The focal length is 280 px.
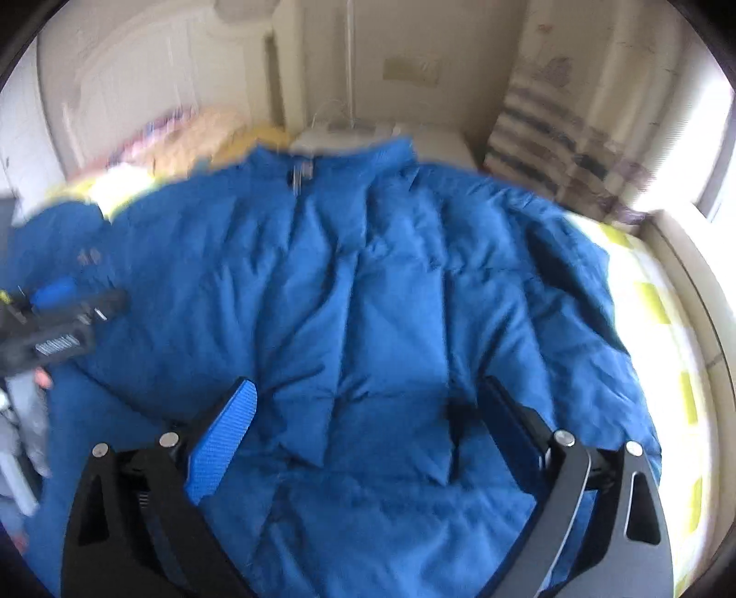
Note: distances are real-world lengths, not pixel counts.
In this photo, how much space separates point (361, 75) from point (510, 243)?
0.869m

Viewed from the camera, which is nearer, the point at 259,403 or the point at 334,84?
the point at 259,403

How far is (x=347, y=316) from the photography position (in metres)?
0.132

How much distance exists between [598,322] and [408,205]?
13.9cm

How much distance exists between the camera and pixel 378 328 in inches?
5.04

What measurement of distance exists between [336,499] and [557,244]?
0.618 ft

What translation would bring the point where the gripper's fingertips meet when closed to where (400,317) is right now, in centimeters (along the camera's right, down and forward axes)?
(1.4, -3.1, 0.2)

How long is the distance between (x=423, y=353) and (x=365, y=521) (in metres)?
0.077

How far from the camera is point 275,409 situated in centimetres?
10.9

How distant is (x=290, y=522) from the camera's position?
8.6cm

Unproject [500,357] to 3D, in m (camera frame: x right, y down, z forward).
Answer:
(0.061, 0.025, 0.120)

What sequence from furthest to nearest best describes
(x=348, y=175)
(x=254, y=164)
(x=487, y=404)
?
(x=254, y=164) → (x=348, y=175) → (x=487, y=404)

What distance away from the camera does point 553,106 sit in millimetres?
415

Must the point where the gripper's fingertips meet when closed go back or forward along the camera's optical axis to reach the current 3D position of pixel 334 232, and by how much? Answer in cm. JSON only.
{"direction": "forward", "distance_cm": 3.5}

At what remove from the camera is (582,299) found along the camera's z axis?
0.419 feet

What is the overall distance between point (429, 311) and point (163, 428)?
0.147 meters

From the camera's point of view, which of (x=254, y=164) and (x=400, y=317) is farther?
(x=254, y=164)

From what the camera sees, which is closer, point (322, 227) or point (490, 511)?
point (490, 511)

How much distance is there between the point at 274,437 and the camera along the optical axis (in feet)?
0.339

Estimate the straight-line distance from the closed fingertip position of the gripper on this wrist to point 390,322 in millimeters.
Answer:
30

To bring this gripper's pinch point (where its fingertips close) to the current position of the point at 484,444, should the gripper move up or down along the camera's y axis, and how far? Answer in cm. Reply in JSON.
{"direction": "down", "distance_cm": 2.3}

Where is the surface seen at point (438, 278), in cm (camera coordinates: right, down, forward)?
(3.7, -1.4, 14.7)

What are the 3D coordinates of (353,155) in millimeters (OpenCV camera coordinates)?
(-14, -136, 236)

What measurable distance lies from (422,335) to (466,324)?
0.024 metres

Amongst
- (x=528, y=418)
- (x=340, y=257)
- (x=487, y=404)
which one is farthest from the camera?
(x=340, y=257)

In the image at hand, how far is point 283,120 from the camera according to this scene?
802 millimetres

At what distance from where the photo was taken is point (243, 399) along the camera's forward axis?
0.096 meters
